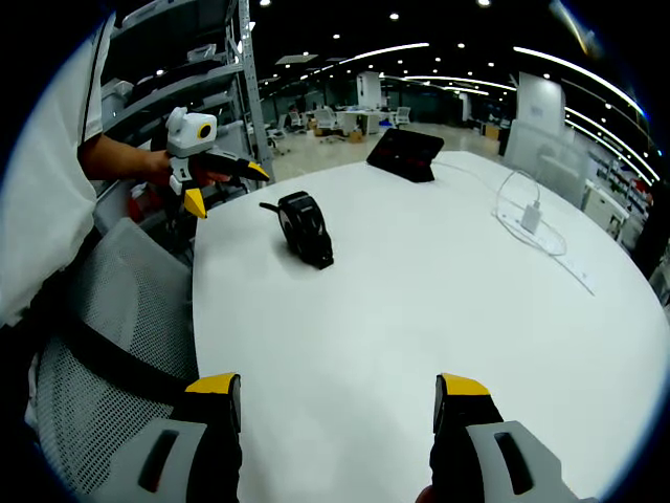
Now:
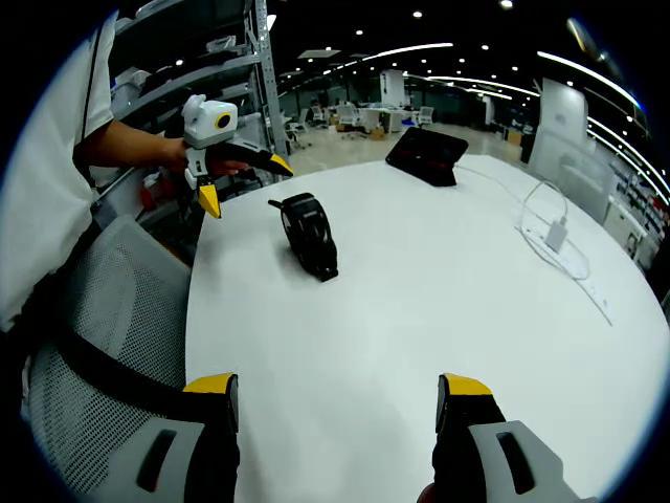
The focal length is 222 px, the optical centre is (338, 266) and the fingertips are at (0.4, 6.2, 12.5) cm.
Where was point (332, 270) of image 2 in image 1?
[328, 258]
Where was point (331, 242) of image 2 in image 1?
[326, 234]
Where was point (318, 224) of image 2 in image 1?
[315, 217]
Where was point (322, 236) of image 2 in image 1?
[318, 228]
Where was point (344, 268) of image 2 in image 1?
[338, 258]
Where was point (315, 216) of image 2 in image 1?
[311, 210]
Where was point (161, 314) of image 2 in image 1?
[166, 313]
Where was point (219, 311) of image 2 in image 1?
[221, 309]
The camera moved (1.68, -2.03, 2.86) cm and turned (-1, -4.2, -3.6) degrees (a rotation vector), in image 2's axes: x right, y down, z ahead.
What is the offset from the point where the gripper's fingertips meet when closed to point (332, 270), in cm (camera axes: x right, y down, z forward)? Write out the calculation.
In image 1: (328, 258)
Lens distortion: small
Without the rotation = (328, 258) rotated by (1, 4.2, 3.6) degrees = (345, 254)
Disparity in y = 254 - 270 = -16 px
Pixels from centre = 254 - 266 = -12 px
Depth = (focal length × move down - pixels from centre × move ahead) / disparity = (222 × (-2.03) - (-12) × 2.86) / (-16) = (-450.66 - (-34.32)) / (-16) = -416.34 / (-16) = 26.0 cm
Right of the camera = (x - centre x) × depth / focal length = (332 - 338) × 26.0 / 222 = -0.7 cm
Down from the camera = (y - centre y) × depth / focal length = (270 - 266) × 26.0 / 222 = 0.5 cm
Offset = (right, down, depth) - fingertips = (-0.7, 0.5, 26.0) - (0.4, 6.2, 12.5) = (-1.1, -5.7, 13.5) cm
Between the fingers? no
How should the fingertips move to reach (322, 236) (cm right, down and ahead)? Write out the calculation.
In image 1: (318, 228)
Lens distortion: small
Without the rotation = (318, 228) rotated by (1, 4.2, 3.6) degrees = (337, 223)
Disparity in x = 337 - 322 = 15 px
Pixels from centre = 337 - 338 = -1 px
Depth = (focal length × move right - pixels from centre × move ahead) / disparity = (222 × 1.68 - (-1) × 2.86) / 15 = (372.96 - (-2.86)) / 15 = 375.82 / 15 = 25.1 cm
Right of the camera ≈ -1.7 cm
Down from the camera ≈ -3.5 cm
Offset = (right, down, depth) - fingertips = (-1.7, -3.5, 25.1) - (0.4, 6.2, 12.5) = (-2.1, -9.7, 12.6) cm
Between the fingers? no
